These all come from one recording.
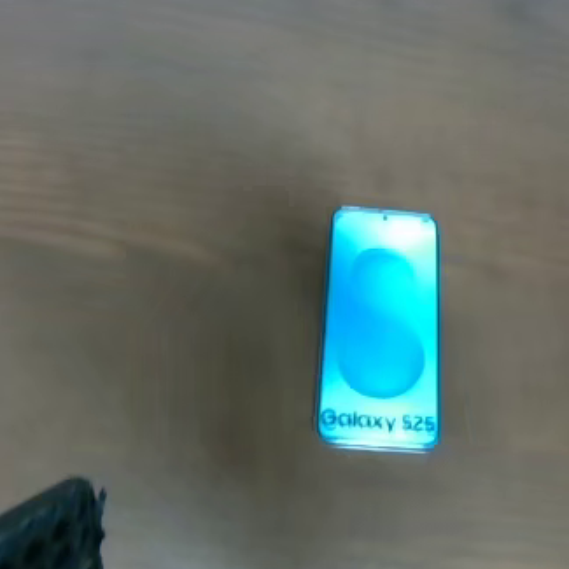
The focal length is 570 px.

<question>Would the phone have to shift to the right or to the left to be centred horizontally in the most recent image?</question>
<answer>Left</answer>
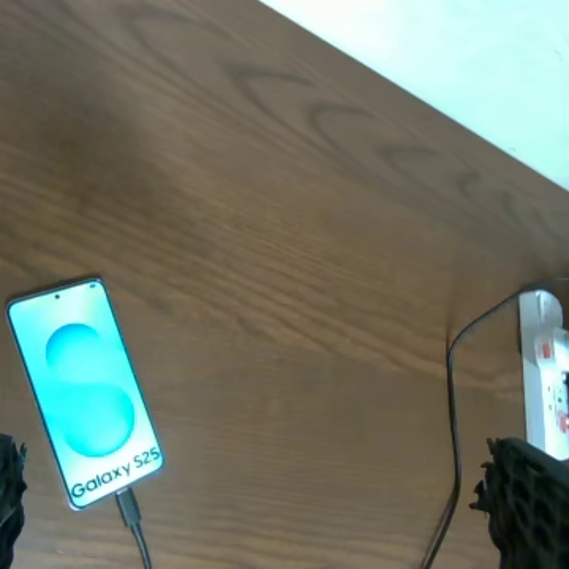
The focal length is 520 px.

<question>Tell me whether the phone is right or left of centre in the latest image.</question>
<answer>Left</answer>
